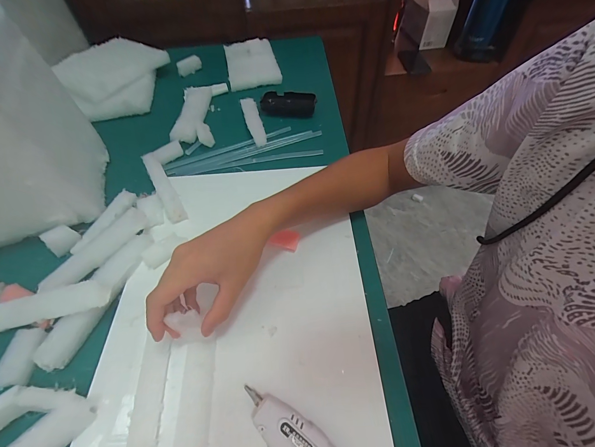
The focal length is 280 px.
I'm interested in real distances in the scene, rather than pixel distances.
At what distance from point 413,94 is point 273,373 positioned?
1.004m

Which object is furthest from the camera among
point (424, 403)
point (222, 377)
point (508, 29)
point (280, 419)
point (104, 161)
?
point (508, 29)

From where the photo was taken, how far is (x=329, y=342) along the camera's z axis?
0.311m

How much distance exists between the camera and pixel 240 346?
12.17 inches

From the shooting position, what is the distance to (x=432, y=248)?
1.245 meters

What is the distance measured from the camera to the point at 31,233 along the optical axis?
0.399 metres

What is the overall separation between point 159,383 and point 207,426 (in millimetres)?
65

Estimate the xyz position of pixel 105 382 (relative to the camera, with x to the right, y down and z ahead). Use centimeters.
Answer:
(-20.2, 16.7, 29.9)

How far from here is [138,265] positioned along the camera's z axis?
0.373m

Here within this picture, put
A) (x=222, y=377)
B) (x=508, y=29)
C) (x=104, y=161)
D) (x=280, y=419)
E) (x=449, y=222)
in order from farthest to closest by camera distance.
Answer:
(x=449, y=222) > (x=508, y=29) > (x=104, y=161) > (x=222, y=377) > (x=280, y=419)

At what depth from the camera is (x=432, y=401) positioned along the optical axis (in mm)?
458

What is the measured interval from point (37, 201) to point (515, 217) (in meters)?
0.546

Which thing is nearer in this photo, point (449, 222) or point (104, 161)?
point (104, 161)

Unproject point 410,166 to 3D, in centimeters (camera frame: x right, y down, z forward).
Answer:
(13.8, -7.0, 34.8)

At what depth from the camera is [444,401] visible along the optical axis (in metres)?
0.454

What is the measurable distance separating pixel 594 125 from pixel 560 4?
103.7cm

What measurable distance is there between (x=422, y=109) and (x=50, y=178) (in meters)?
1.092

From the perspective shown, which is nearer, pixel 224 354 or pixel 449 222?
pixel 224 354

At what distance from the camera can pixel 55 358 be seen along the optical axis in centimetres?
30.6

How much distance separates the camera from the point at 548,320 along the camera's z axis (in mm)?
218

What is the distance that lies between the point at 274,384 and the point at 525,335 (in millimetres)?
237

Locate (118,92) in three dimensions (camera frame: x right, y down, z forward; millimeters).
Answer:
(-378, -278, 603)

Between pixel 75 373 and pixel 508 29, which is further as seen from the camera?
pixel 508 29
